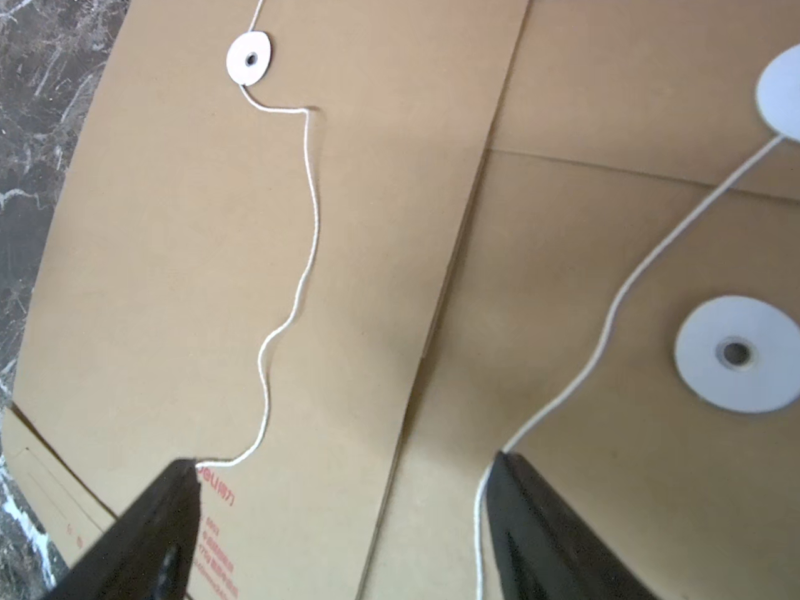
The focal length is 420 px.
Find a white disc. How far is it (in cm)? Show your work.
Location: (742, 349)
Endpoints: (719, 406), (769, 305)
Span in the image = √((769 − 719)² + (406 − 305)²) = 113 px
Actual span ≈ 2.5 cm
Distance = focal length × actual span ÷ span in the image = 420 × 2.5 ÷ 113 = 9.3 cm
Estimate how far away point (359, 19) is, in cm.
17.2
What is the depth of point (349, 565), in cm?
14.0
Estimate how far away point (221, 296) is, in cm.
18.7
